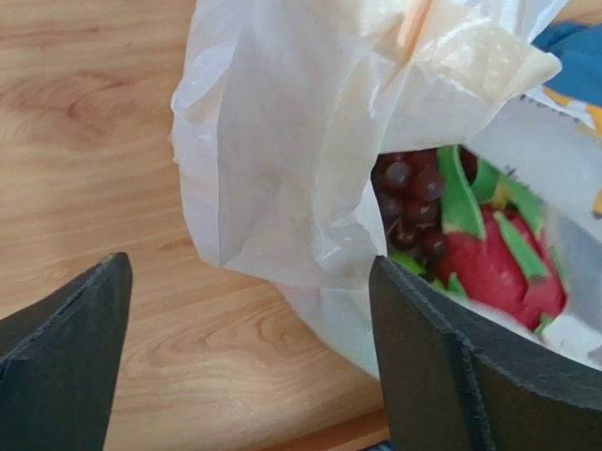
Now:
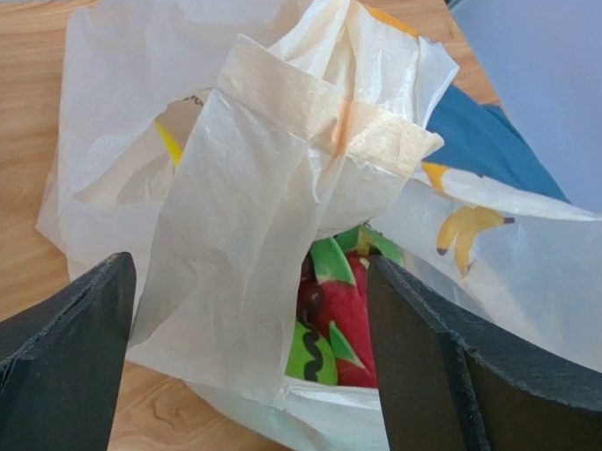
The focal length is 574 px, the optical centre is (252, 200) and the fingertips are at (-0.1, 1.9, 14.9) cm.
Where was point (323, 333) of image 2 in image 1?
[443, 282]
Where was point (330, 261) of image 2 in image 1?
[461, 210]
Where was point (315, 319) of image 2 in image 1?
[436, 267]
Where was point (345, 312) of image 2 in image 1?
[468, 266]
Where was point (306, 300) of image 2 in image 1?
[427, 248]
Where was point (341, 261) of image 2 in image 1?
[472, 211]
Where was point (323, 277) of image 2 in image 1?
[450, 227]
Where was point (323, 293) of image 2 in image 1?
[447, 243]
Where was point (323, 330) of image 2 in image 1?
[443, 280]
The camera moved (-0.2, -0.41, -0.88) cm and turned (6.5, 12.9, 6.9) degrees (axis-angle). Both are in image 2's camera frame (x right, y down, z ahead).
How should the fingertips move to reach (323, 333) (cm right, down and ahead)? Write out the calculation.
Same point in image 1: (443, 282)
Lens distortion: small
Without the rotation = (443, 282) rotated by (-6.5, -12.9, -6.9) degrees = (322, 329)
Shift in y = 329 - 333 = -4 px, too small to triangulate
Depth by eye ≈ 40.0 cm
Right of the camera = (x - centre x) * depth / focal length = (323 - 252) * 40.0 / 574 = 4.9 cm
Down from the camera = (y - centre y) * depth / focal length = (333 - 200) * 40.0 / 574 = 9.3 cm
Offset = (right, down, depth) - fingertips = (4.9, 9.3, 40.0) - (-0.1, 1.9, 14.9) = (5.0, 7.4, 25.1) cm
Between the fingers? no
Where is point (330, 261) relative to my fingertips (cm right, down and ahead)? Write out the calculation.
Same point in image 1: (461, 210)
Lens distortion: small
Without the rotation = (461, 210) rotated by (-6.5, -12.9, -6.9) degrees = (328, 257)
Shift in y = 257 - 261 = -4 px, too small to triangulate
Depth by eye ≈ 40.9 cm
Right of the camera = (x - centre x) * depth / focal length = (330 - 252) * 40.9 / 574 = 5.6 cm
Down from the camera = (y - centre y) * depth / focal length = (261 - 200) * 40.9 / 574 = 4.3 cm
Offset = (right, down, depth) - fingertips = (5.6, 4.3, 40.9) - (-0.1, 1.9, 14.9) = (5.7, 2.4, 26.0) cm
Between the fingers? no
